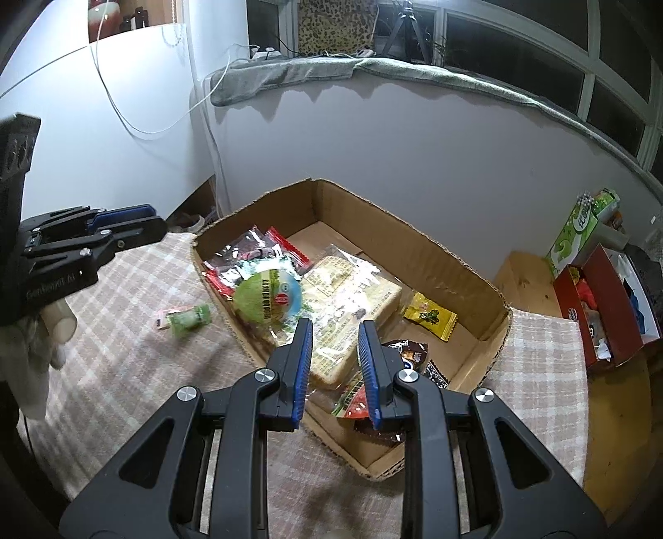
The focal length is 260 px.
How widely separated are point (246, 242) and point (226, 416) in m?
0.20

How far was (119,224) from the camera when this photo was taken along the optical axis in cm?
12.2

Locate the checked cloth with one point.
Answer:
[124, 373]

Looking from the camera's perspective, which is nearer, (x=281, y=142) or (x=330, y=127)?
(x=330, y=127)

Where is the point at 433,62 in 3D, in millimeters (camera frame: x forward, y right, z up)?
(807, 447, 881)

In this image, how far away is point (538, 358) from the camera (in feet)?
0.61

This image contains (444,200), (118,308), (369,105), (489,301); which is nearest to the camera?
(489,301)

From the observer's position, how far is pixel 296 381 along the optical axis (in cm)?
7.9

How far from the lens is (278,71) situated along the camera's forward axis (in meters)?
0.47

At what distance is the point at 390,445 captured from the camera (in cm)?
15.1

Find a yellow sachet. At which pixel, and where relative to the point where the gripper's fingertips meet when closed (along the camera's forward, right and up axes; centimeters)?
(431, 316), offset (8.3, 8.7, -1.2)

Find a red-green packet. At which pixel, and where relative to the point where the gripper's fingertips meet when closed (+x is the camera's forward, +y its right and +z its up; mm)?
[354,404], offset (22, 13, -58)

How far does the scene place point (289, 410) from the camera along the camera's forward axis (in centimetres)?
6.8

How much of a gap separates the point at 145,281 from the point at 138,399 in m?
0.16

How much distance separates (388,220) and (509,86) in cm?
123.7

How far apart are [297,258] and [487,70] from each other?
1.31m

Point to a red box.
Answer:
(597, 310)

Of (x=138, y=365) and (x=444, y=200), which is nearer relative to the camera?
(x=138, y=365)

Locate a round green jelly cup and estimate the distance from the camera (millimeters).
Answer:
(267, 300), 179 millimeters

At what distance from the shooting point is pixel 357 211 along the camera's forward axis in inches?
10.59

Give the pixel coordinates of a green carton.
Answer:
(576, 232)

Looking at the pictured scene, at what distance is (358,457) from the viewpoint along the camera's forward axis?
5.80 inches

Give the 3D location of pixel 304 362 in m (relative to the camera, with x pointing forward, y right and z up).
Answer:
(0.091, -0.010, -0.038)
